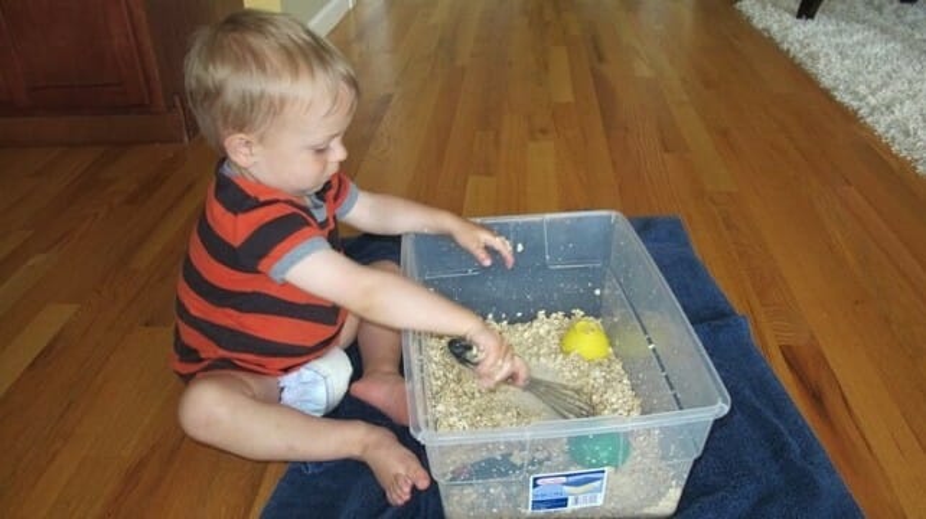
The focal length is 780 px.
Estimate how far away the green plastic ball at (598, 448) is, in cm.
77.7
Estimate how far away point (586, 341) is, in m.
1.043
